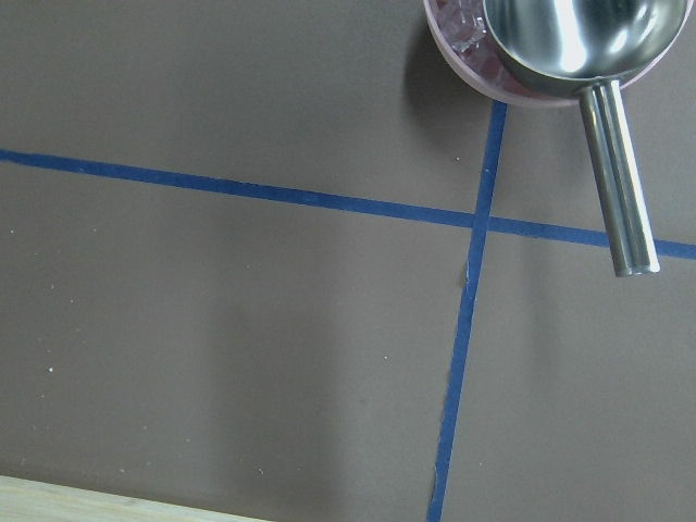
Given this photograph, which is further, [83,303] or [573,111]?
[83,303]

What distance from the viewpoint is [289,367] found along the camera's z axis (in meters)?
0.360

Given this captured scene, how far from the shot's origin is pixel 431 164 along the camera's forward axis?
1.140 ft

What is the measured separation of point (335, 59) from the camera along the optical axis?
0.348 meters

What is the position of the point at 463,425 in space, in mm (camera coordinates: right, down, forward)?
(81, 117, 355)

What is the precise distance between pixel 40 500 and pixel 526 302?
37.4cm

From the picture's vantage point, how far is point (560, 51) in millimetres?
256

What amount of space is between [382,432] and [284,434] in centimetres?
7.1

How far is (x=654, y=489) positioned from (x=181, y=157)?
0.406 metres

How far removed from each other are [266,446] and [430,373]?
0.129 metres

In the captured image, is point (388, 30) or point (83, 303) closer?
point (388, 30)

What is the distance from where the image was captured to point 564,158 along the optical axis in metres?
0.342

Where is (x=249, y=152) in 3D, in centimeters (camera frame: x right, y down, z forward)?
(-7.1, -7.5, 35.5)

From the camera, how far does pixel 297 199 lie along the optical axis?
35.4 cm

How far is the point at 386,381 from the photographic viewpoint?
35.6 centimetres

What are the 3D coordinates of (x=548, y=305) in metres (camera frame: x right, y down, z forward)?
(0.137, 0.032, 0.347)

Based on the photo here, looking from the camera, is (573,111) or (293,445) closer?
(573,111)

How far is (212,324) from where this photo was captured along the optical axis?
0.363 m

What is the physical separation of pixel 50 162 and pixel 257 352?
0.204m

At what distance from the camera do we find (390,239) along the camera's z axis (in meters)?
0.352

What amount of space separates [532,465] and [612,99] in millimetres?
249
